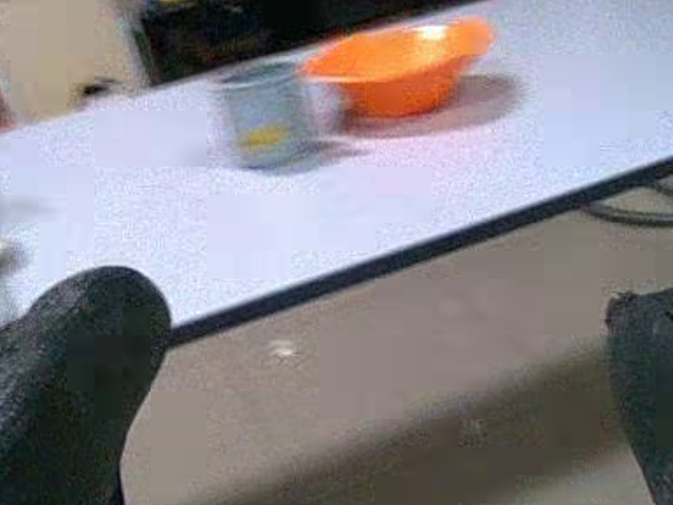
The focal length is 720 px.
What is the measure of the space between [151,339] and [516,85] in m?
0.65

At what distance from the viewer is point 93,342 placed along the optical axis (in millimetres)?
78

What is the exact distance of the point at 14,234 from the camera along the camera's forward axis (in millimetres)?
553

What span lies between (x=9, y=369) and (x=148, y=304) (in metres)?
0.03

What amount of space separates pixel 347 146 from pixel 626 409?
1.734 ft

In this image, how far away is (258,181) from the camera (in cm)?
57.3

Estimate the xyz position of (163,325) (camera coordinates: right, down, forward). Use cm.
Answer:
(-2.5, 1.0, 10.1)

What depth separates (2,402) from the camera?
2.58 inches

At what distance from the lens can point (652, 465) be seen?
8.7cm

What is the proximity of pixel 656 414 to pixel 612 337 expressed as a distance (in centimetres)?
1.6

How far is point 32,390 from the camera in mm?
68

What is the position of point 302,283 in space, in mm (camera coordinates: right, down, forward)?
(-20, 18, 418)

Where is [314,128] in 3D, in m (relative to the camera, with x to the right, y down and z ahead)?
(-0.020, -0.111, 0.643)

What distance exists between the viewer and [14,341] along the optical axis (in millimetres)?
73

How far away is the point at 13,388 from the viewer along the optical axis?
67 millimetres

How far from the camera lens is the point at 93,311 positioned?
0.08 metres
